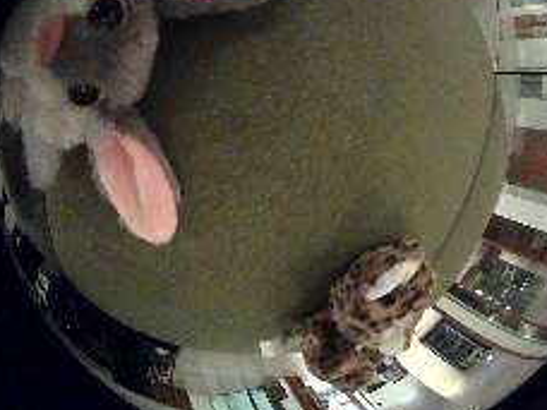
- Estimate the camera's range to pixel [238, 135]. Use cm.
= 10.1
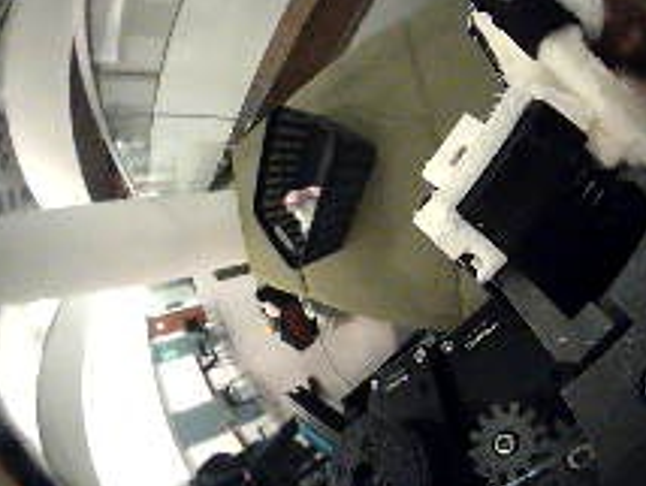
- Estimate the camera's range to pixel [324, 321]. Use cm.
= 170.8
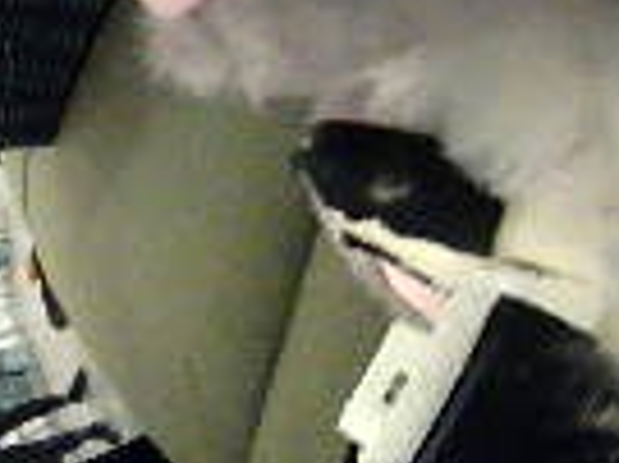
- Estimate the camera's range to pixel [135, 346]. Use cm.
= 22.2
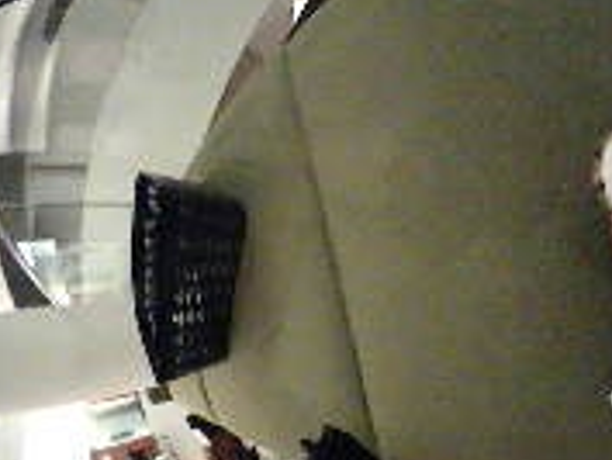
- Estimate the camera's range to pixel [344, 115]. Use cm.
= 31.2
